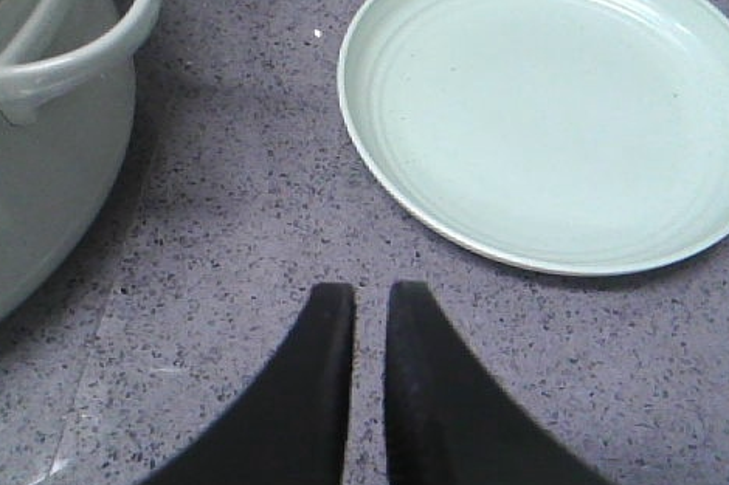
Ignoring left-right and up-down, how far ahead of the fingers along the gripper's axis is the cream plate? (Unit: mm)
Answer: Approx. 253 millimeters
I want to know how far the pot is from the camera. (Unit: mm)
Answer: Approx. 238 millimeters
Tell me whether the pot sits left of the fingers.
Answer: Yes
